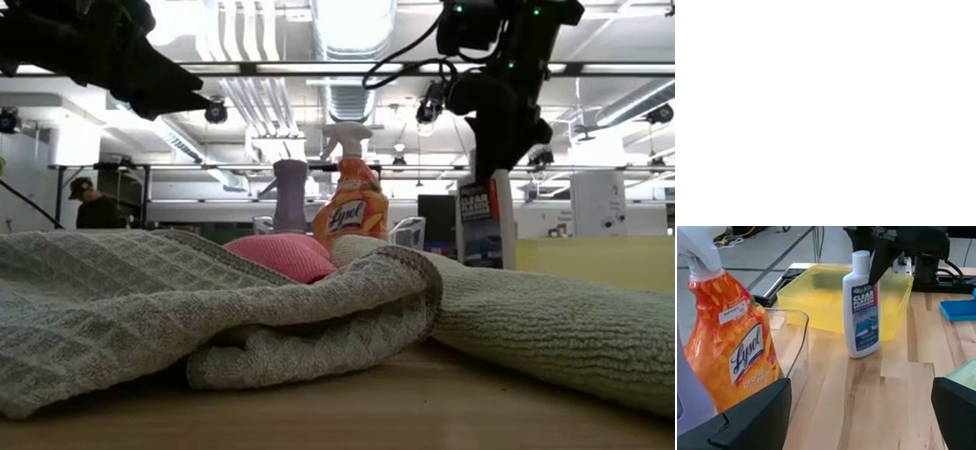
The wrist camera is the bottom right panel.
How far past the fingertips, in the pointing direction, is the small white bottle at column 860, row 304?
0.34 m
